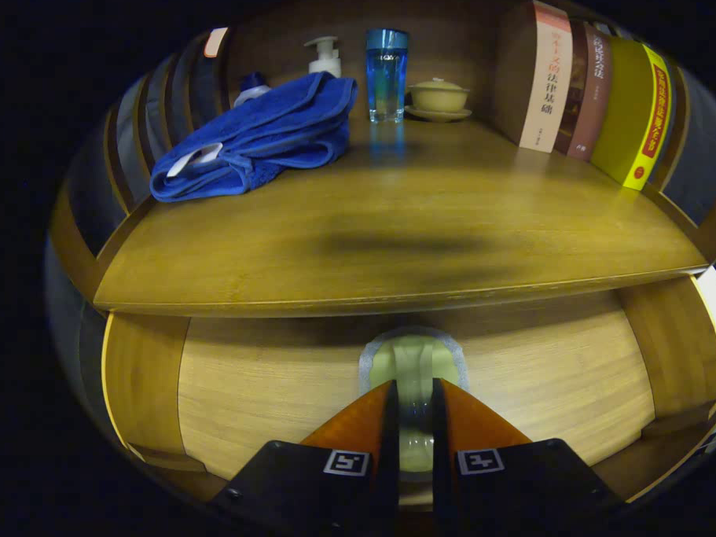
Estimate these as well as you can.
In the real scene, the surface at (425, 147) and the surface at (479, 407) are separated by 23 cm, point to point.
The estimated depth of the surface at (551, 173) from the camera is 16 cm.
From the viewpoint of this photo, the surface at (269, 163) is 17 cm away.
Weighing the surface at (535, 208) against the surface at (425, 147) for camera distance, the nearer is the surface at (535, 208).
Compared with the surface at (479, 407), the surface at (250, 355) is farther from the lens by 11 cm.
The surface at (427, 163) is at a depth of 18 cm.
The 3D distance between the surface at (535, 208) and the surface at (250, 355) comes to 26 cm.
